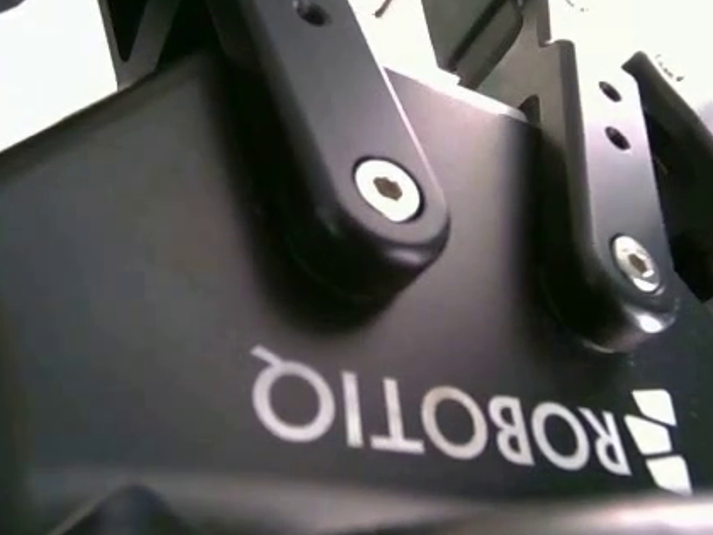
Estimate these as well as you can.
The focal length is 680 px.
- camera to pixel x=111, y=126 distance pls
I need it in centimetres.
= 7.2
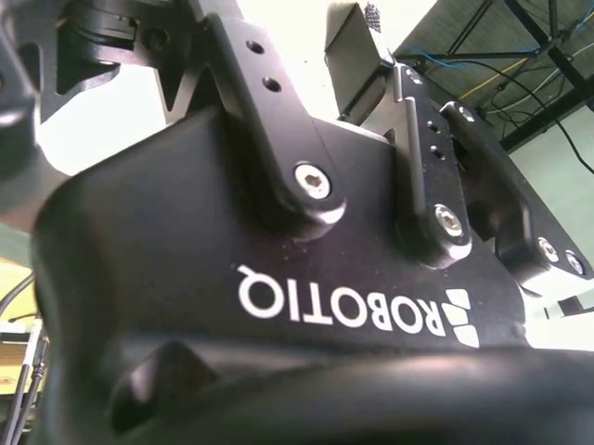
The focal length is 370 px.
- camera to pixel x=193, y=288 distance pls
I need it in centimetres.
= 6.1
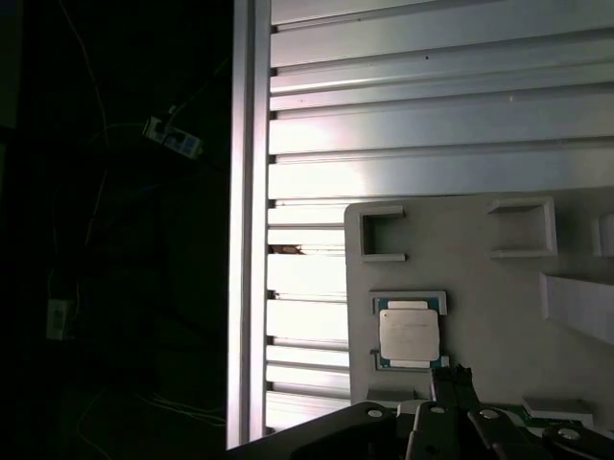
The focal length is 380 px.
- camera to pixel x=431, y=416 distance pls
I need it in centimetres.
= 10.6
